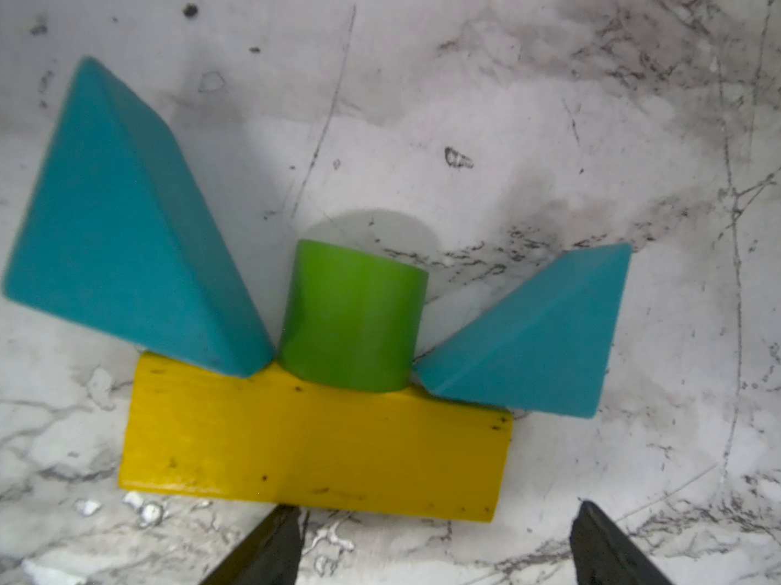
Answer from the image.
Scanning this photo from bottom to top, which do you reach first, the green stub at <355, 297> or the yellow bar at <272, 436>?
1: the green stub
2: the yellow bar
2
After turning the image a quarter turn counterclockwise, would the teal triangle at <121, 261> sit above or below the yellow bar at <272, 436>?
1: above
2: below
2
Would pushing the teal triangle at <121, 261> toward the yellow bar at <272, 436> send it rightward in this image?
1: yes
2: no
1
